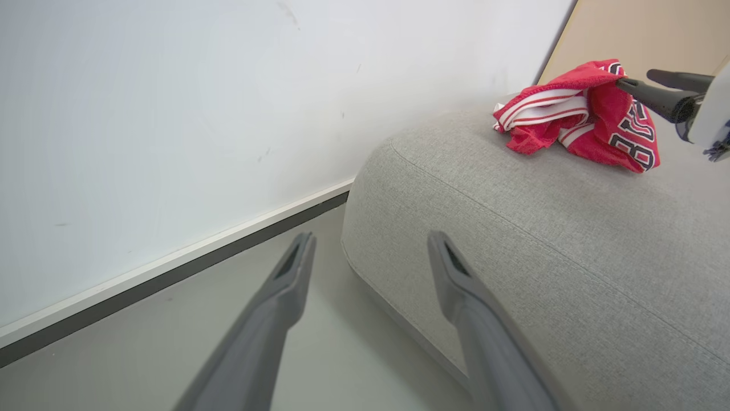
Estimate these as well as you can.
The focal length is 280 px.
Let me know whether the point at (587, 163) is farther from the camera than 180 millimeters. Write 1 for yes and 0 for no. 1
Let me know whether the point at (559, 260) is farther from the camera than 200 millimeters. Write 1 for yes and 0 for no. 1
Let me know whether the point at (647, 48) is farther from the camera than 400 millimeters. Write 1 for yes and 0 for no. 1
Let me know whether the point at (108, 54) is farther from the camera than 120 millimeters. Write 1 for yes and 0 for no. 1
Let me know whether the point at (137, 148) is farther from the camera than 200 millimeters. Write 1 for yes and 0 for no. 1
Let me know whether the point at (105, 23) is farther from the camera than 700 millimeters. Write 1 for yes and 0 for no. 0
